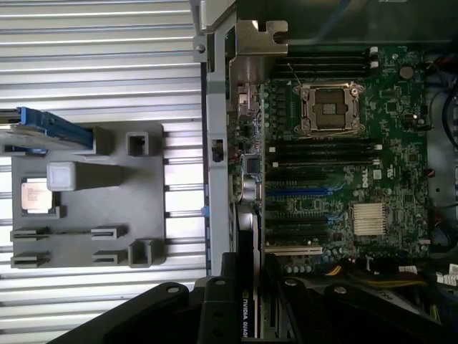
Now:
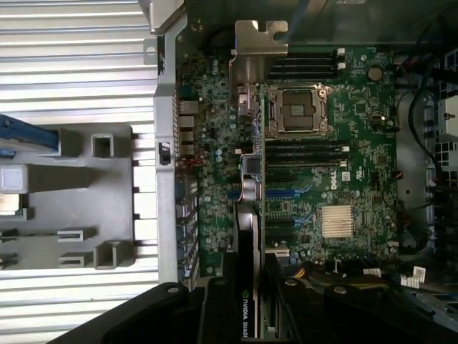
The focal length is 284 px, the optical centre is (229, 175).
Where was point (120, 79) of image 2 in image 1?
[151, 77]
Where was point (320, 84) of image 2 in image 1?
[352, 82]
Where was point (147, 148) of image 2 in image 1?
[178, 146]
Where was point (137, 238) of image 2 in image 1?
[167, 236]
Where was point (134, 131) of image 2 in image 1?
[165, 129]
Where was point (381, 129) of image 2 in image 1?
[412, 127]
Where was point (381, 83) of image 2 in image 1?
[412, 82]
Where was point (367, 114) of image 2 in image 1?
[398, 112]
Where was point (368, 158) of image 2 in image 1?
[399, 156]
